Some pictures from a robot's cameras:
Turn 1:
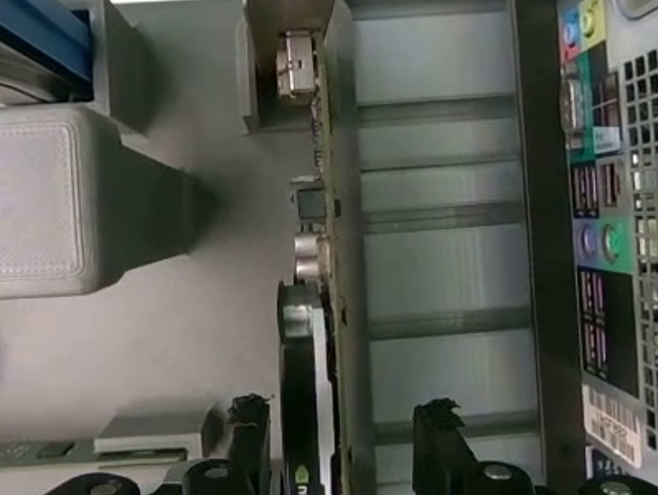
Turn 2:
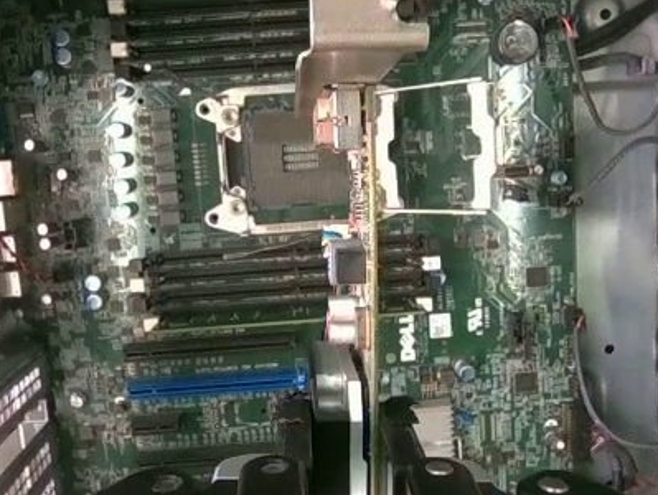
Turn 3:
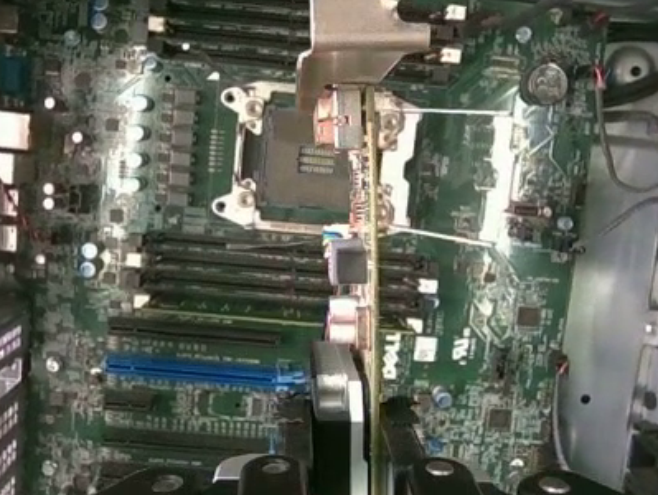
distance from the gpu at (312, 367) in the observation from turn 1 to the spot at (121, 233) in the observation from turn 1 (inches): 3
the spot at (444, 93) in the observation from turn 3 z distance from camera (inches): 13
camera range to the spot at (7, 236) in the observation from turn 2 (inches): 12
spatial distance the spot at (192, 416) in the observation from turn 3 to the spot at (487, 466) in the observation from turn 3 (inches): 7
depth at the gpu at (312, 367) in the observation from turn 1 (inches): 6
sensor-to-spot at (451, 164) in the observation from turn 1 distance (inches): 10
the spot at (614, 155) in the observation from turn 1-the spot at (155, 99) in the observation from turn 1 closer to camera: spot at (614, 155) in the observation from turn 1
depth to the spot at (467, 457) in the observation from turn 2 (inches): 14
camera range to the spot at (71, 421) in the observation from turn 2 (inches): 14
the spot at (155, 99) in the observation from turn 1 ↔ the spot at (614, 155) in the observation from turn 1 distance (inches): 6
